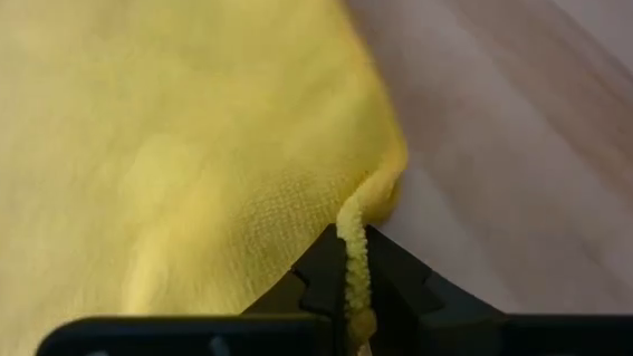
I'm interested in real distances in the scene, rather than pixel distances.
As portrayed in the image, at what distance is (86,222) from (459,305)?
0.370 feet

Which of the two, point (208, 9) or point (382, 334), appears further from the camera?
point (208, 9)

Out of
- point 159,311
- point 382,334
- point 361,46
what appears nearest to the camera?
point 382,334

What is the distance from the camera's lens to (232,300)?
0.101 m

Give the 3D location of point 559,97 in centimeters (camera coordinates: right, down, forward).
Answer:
(7.9, -2.6, 11.6)

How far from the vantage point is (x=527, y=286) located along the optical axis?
0.329ft

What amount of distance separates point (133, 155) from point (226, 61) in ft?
0.149

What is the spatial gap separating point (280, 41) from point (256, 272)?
0.079 metres

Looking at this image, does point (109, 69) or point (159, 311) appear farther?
point (109, 69)

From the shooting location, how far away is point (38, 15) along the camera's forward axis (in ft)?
0.460

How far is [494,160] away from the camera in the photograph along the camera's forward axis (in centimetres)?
11.2

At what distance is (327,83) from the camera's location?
0.120 m

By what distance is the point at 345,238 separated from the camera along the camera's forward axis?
9.4cm

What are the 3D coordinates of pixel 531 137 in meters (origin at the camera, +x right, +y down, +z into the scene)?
(0.068, -0.013, 0.113)

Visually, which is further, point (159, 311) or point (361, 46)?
point (361, 46)

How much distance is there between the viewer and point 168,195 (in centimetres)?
11.5

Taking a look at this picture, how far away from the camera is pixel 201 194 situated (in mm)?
112

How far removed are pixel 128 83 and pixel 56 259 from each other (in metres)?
0.064

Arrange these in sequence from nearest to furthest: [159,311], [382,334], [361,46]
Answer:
[382,334] → [159,311] → [361,46]

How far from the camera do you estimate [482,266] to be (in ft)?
0.338

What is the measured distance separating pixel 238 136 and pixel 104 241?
5.4 cm

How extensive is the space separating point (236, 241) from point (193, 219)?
0.052ft

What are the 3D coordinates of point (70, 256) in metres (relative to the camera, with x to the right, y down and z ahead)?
(-0.077, 0.025, 0.113)
